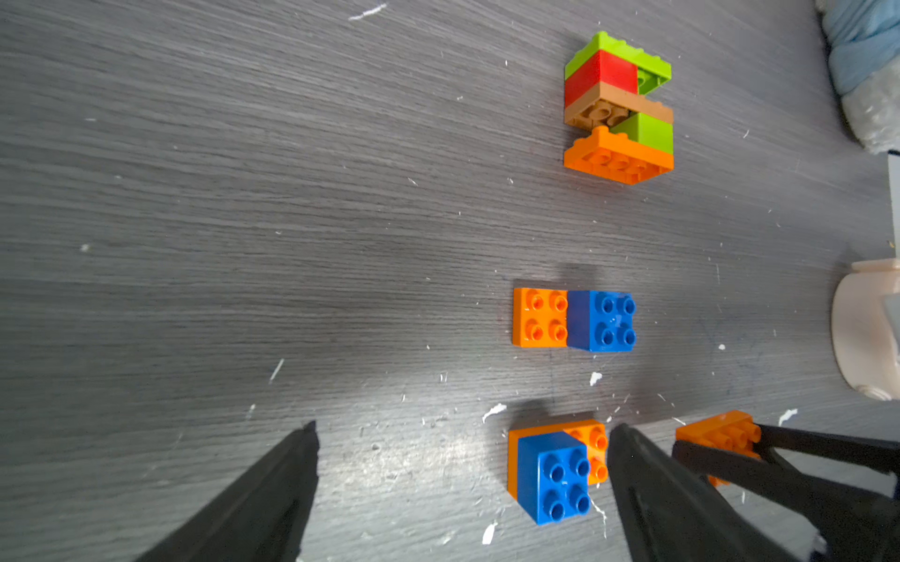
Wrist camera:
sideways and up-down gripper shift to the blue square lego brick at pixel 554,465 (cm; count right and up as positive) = +4.6, -5.7
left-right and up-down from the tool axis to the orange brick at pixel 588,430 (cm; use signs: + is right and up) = +7.8, -7.7
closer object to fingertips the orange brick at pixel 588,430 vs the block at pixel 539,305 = block
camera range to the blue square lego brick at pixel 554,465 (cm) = 15.0
